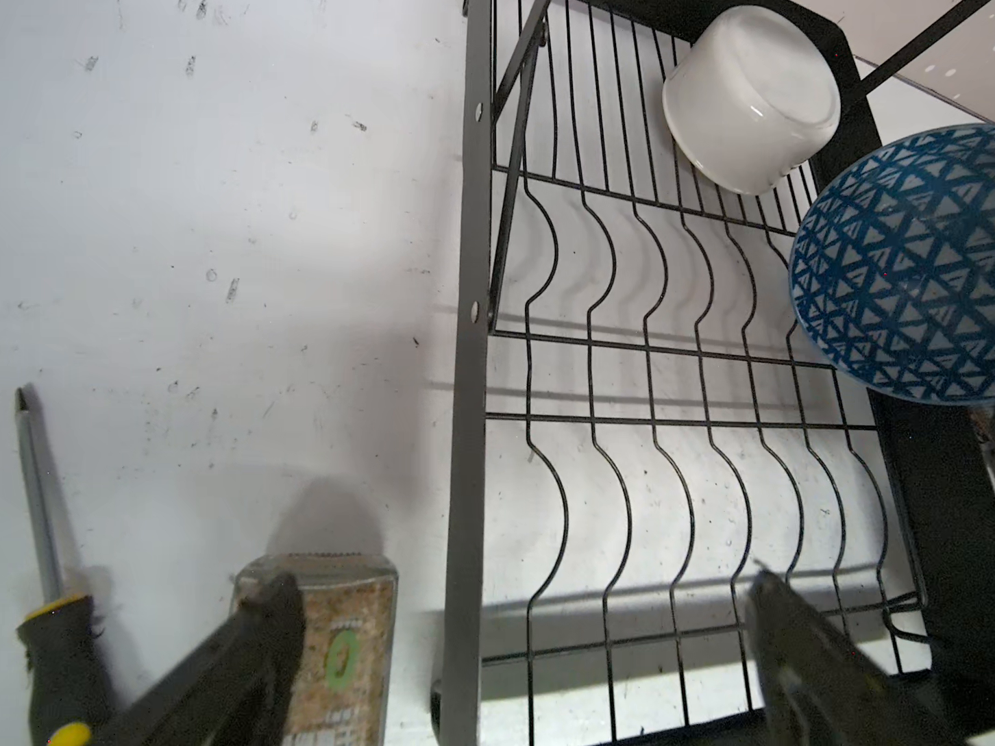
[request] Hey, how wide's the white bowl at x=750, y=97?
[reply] 10.9 centimetres
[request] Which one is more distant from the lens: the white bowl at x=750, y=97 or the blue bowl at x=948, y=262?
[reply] the white bowl
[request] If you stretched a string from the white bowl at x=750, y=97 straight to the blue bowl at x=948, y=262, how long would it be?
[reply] 12.9 centimetres
